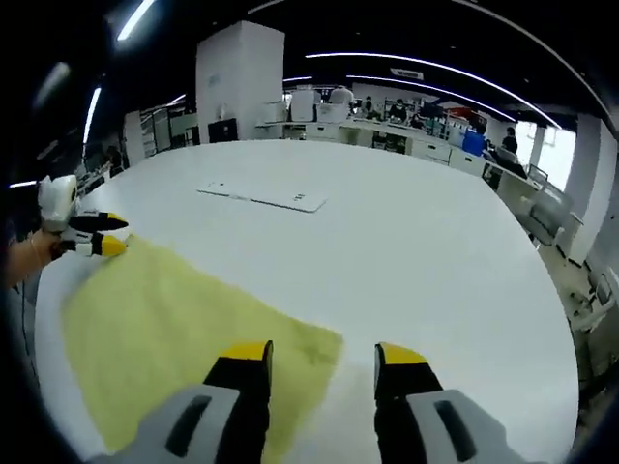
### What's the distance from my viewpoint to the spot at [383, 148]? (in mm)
4054

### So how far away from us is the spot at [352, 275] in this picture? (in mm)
199

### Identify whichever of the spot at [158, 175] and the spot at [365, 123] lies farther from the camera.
spot at [365, 123]

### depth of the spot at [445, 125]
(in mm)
3855

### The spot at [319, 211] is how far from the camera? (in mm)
301

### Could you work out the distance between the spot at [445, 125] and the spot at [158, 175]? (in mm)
5895

